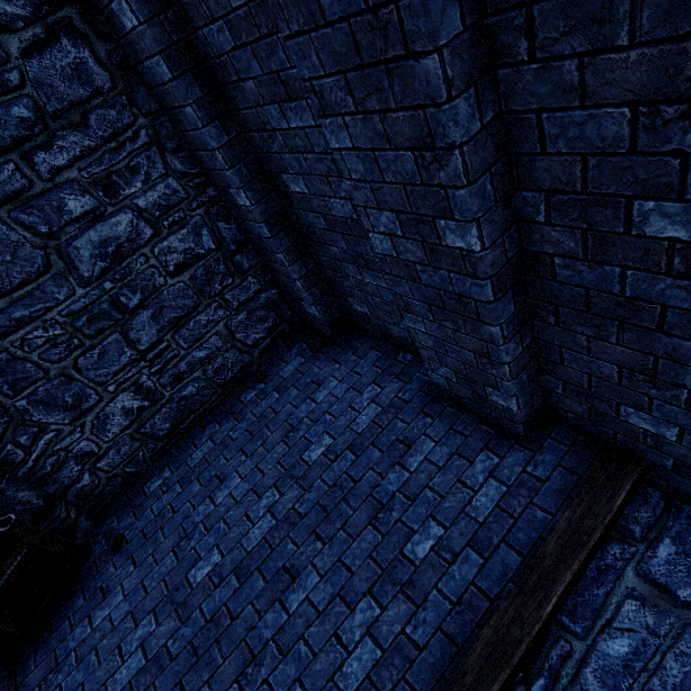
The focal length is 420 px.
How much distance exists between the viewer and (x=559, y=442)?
3297 millimetres

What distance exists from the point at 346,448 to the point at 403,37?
334cm

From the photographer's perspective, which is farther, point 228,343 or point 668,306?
point 228,343

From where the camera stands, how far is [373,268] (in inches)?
154

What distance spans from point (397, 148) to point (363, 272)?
200cm

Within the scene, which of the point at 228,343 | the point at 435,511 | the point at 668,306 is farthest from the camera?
the point at 228,343

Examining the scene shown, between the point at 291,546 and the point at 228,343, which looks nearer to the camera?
the point at 291,546

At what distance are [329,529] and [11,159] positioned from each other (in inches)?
159

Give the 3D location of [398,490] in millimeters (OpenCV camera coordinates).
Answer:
(472, 1278, 3609)

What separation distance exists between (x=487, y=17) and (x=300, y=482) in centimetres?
373

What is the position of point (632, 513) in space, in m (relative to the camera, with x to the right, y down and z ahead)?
(2.17, 1.27, 3.00)

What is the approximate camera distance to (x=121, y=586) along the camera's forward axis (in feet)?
13.6

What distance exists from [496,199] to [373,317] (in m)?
2.66

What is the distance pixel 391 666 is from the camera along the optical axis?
8.95ft

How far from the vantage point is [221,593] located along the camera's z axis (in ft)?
11.9

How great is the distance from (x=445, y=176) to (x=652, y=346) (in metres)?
1.43

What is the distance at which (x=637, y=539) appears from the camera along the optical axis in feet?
9.44

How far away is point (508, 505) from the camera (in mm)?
3127

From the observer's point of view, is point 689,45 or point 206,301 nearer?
point 689,45

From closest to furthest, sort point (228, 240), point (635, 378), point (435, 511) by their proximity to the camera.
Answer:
point (635, 378)
point (435, 511)
point (228, 240)

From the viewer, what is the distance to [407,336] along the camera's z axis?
442 cm

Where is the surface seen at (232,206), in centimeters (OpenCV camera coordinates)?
(-119, -147, 459)

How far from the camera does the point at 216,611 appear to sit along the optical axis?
139 inches
